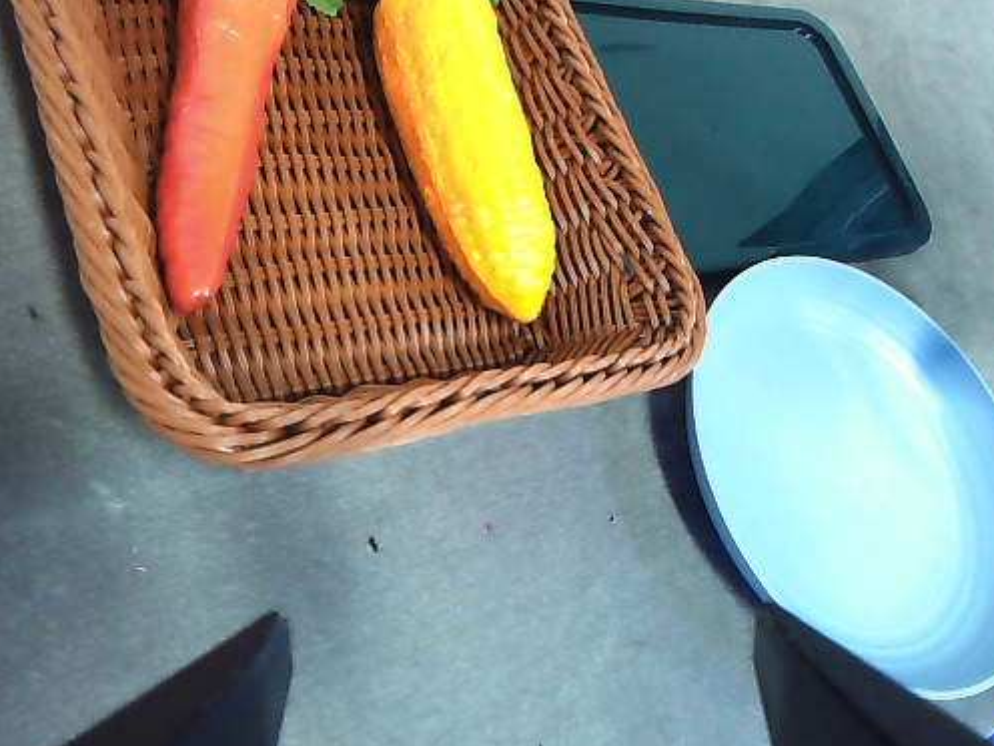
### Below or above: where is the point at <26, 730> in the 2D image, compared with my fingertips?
below

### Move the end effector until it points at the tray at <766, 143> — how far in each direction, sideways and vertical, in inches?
5.1 inches right and 1.4 inches up

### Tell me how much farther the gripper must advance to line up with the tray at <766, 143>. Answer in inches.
16.0 inches

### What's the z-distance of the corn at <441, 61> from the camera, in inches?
12.9 inches

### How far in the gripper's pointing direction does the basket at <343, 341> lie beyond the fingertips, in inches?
7.7 inches

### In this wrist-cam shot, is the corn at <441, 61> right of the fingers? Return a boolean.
false

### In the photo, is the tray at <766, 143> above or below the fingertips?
above

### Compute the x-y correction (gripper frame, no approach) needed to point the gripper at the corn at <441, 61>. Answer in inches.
1.2 inches left and 3.0 inches up

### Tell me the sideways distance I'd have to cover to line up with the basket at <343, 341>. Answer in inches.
2.5 inches left

